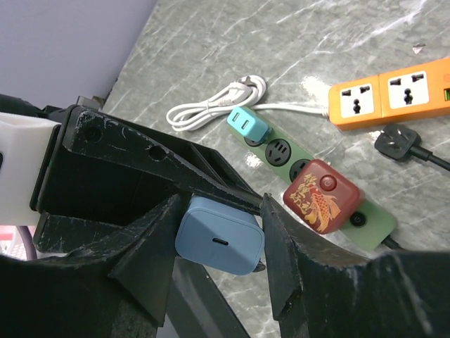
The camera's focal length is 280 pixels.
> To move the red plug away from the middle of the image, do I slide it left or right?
right
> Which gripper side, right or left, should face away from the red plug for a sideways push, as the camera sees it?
left
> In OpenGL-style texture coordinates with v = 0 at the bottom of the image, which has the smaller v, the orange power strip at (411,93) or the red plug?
the red plug
